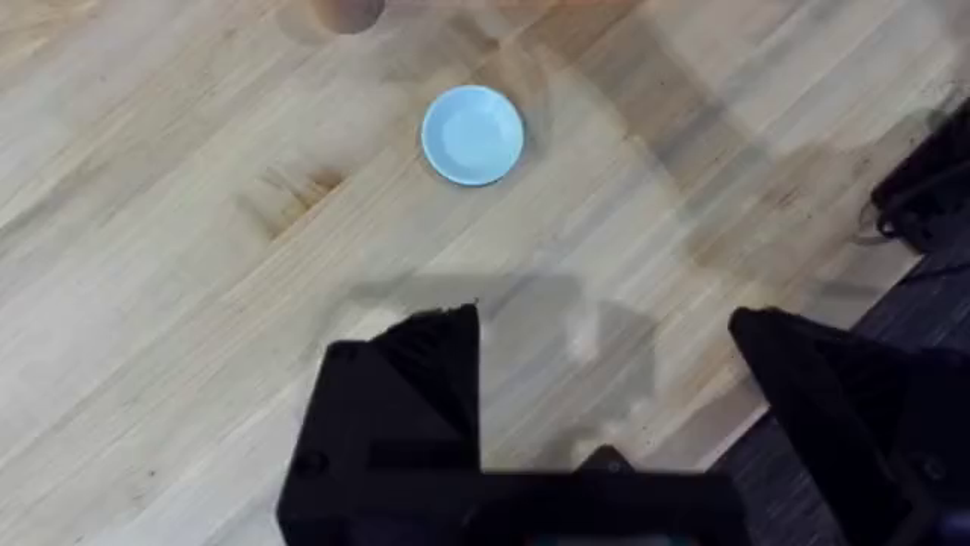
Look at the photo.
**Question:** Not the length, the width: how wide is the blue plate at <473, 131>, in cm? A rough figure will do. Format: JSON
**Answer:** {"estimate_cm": 8}

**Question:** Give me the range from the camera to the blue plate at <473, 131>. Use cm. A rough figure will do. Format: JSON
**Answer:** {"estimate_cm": 44}

